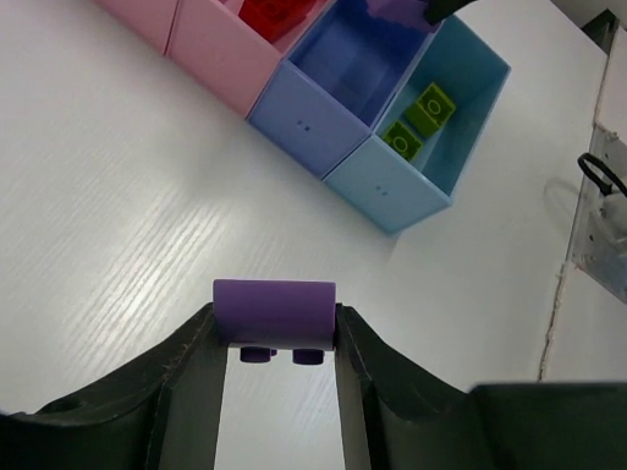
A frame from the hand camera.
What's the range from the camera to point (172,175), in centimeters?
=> 32.8 cm
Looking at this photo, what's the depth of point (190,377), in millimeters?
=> 94 mm
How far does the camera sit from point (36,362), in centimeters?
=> 25.7 cm
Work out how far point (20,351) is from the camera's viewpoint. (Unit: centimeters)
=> 25.6 cm
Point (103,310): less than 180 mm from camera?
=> nope
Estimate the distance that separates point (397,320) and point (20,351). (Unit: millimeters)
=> 255 mm
